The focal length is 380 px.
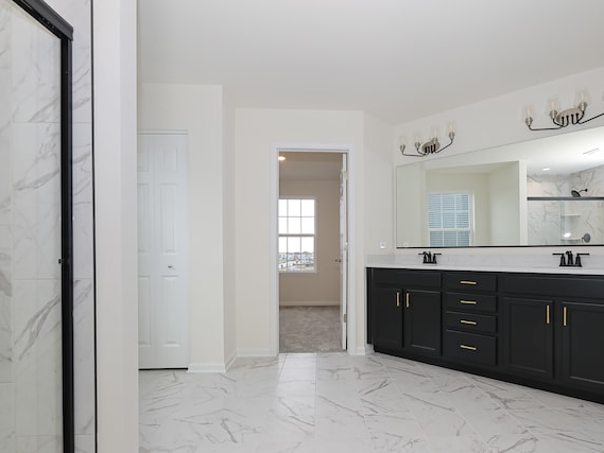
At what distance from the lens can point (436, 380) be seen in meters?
3.10

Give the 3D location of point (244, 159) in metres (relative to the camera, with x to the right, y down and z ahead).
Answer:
(-0.58, -0.67, 3.80)

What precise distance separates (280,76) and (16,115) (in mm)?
2268

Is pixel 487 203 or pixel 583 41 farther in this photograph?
pixel 487 203

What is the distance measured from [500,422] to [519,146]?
229cm

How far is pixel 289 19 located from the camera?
2325mm

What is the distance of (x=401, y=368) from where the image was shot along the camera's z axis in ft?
11.1

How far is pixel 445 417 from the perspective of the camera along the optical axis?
7.93 feet

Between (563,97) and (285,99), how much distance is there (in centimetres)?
234

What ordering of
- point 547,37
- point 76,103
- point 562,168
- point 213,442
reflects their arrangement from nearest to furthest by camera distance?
point 76,103 < point 213,442 < point 547,37 < point 562,168

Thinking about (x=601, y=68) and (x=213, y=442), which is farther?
(x=601, y=68)

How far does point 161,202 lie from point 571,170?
3449 mm

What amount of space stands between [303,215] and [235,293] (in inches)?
146

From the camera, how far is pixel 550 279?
283 cm

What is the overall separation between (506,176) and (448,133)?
2.37 feet

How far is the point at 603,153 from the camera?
9.68 feet

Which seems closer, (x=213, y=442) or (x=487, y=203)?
(x=213, y=442)

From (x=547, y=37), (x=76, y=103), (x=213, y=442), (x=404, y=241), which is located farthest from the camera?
(x=404, y=241)

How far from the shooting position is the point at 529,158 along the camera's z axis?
334cm

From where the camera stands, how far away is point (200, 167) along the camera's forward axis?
3.29 meters

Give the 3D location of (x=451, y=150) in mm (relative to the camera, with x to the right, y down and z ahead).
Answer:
(1526, -781, 3904)

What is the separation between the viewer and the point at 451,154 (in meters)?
3.90

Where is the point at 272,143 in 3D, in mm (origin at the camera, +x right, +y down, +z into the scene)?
(-302, -835, 3823)
